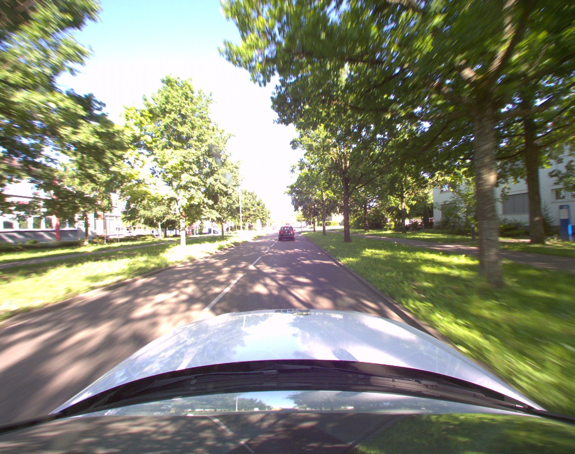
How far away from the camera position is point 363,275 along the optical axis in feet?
20.2

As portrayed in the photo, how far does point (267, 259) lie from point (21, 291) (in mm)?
7314

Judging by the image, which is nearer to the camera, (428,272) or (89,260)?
(428,272)

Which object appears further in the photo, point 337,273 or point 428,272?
point 337,273

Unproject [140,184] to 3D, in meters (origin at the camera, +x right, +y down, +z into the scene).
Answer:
(-9.40, -2.66, 14.19)

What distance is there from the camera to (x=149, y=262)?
32.3 feet

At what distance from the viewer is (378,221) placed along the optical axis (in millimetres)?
43364

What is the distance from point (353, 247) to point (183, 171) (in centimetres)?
1103

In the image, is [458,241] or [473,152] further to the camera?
[458,241]

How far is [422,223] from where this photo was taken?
3208 cm

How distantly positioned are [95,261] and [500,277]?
15151mm

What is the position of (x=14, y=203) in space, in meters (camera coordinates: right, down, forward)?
(-10.63, -0.89, 8.69)

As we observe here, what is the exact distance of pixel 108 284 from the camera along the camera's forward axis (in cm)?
645

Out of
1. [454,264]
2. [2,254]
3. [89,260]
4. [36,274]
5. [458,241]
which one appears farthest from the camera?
[2,254]

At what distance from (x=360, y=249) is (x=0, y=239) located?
1040 inches

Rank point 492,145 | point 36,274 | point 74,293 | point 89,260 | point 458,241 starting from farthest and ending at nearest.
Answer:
point 458,241
point 89,260
point 36,274
point 74,293
point 492,145

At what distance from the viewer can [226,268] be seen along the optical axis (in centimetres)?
837

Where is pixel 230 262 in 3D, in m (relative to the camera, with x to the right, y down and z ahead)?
(-2.57, 1.57, 9.96)

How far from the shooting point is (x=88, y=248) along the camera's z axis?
18603mm

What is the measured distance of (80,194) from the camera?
8.69 meters

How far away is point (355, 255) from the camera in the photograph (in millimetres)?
9454

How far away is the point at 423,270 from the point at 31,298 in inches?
376

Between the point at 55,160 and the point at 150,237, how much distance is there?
29.2 meters
